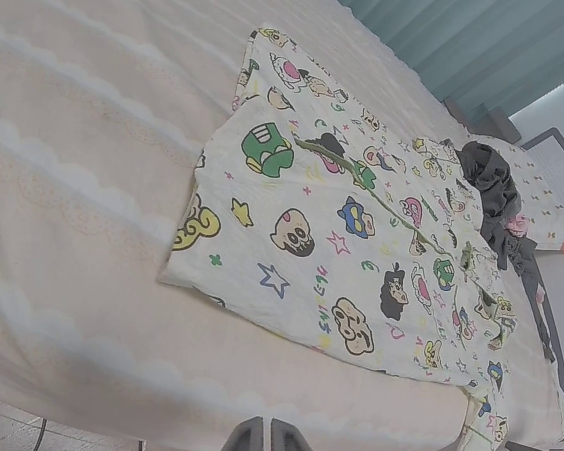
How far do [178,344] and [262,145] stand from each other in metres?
0.169

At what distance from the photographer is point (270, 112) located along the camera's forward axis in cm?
24.5

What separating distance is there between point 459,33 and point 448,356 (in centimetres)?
172.5

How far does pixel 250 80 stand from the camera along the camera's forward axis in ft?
0.988

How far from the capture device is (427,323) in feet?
0.986

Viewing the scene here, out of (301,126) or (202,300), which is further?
(301,126)

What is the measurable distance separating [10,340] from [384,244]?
323 millimetres

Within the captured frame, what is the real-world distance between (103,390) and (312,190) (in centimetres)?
21.8

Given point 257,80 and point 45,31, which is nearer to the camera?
point 45,31

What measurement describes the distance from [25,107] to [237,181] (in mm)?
151

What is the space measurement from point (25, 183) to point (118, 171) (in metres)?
0.054

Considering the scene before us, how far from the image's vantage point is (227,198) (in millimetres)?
198

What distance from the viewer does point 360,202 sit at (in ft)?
1.013

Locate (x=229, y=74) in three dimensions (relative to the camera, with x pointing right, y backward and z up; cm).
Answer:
(-5.3, -29.8, 15.8)

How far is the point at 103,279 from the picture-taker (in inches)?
5.33

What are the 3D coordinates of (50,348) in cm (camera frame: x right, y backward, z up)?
(-11.1, -11.2, -5.6)

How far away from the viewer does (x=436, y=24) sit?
1.319 metres

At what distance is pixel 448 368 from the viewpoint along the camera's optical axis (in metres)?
0.292

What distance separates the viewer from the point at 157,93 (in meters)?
0.219

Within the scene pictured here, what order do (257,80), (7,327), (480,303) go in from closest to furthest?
(7,327) → (257,80) → (480,303)

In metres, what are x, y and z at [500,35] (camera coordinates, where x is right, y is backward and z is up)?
(1.169, -1.290, 1.052)

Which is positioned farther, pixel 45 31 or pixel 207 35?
pixel 207 35

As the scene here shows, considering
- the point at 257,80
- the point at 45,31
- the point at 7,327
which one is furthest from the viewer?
the point at 257,80
